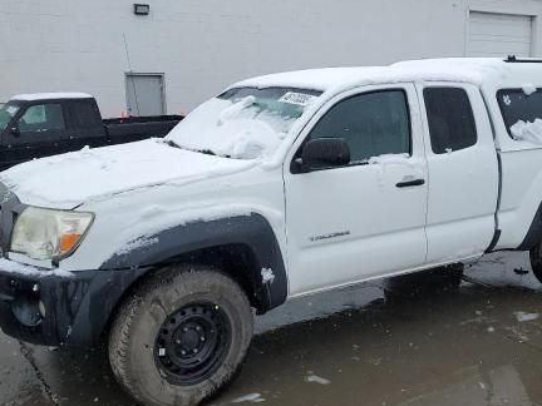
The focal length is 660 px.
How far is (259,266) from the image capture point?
3.89 metres

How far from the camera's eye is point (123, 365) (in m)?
3.55

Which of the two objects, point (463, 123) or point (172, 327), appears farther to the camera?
point (463, 123)

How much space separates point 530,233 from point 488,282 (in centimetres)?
104

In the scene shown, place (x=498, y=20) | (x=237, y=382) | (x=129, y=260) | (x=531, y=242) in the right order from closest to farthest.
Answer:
(x=129, y=260) < (x=237, y=382) < (x=531, y=242) < (x=498, y=20)

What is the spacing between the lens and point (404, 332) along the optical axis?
4.98 metres

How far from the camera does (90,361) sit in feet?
14.7

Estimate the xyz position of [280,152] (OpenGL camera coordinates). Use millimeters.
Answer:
(58, 310, -4042)

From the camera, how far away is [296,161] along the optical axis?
159 inches

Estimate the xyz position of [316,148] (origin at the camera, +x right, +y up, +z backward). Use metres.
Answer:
(0.27, 0.33, -3.94)

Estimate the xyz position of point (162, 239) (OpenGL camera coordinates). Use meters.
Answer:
(-0.58, -0.20, -3.54)

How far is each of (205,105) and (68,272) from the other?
2.40 m

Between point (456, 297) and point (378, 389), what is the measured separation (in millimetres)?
1999

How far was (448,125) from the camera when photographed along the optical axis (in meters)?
4.82

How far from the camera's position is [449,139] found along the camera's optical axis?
189 inches

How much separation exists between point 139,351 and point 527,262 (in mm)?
4710

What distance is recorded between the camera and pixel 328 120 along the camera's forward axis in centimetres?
430

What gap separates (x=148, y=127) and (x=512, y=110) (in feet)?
25.9

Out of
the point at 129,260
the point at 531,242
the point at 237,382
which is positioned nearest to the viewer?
the point at 129,260

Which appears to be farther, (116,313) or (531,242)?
(531,242)

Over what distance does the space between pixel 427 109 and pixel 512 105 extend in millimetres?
993

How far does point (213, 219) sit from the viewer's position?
145 inches
